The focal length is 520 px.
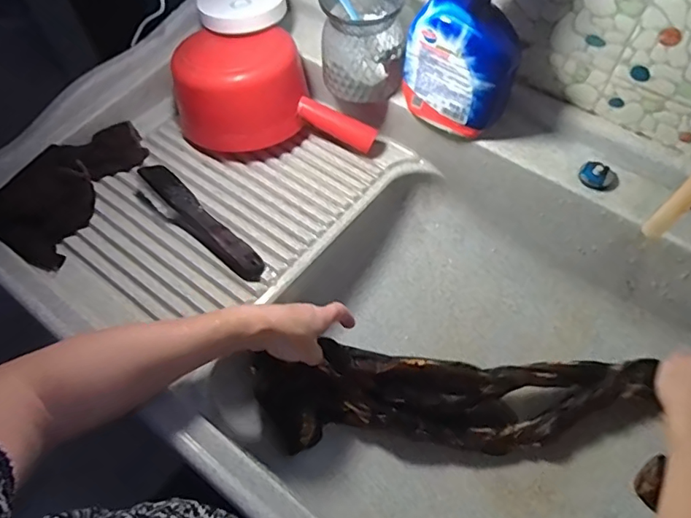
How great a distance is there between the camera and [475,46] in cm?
54.9

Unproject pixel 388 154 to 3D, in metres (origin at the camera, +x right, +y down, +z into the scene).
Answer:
(0.060, -0.147, 0.730)

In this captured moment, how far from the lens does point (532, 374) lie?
64.2 centimetres

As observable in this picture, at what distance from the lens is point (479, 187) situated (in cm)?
69.8

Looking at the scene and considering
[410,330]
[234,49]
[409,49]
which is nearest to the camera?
[409,49]

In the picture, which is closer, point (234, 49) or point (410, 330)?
point (234, 49)

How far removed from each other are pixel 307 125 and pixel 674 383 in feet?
1.738

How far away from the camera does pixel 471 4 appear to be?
0.522 m

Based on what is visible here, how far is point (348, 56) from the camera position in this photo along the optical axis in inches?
24.79

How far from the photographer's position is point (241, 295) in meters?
0.597

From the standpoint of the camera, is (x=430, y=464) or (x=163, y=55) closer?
(x=430, y=464)

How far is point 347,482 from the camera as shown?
0.605 meters

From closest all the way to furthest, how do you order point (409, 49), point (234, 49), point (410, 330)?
point (409, 49) < point (234, 49) < point (410, 330)

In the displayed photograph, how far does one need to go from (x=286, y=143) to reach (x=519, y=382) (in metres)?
0.434

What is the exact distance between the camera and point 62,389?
39.7 cm

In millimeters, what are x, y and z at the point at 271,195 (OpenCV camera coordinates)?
(-96, -83, 679)

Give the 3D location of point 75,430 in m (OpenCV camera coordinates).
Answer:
(-0.213, 0.136, 0.408)

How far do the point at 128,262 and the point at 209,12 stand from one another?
351mm

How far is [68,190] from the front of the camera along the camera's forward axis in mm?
652

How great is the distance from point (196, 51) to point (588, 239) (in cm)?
54.8

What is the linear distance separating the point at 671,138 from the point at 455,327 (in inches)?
13.57

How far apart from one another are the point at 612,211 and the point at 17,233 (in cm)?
68.7

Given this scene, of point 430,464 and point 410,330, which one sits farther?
point 410,330
